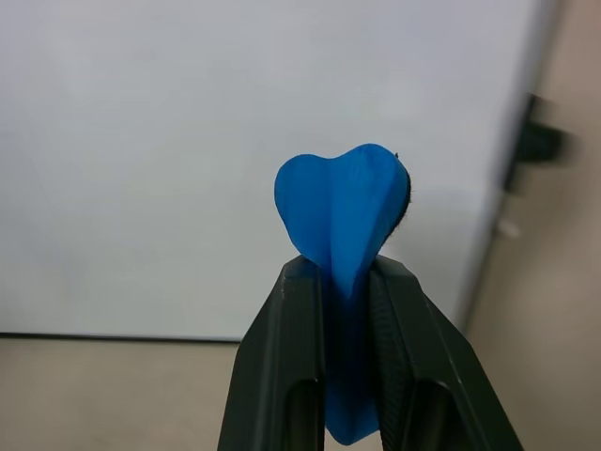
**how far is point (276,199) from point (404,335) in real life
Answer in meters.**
0.044 m

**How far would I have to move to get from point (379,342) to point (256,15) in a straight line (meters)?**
0.107 m

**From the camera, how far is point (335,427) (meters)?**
0.082 m

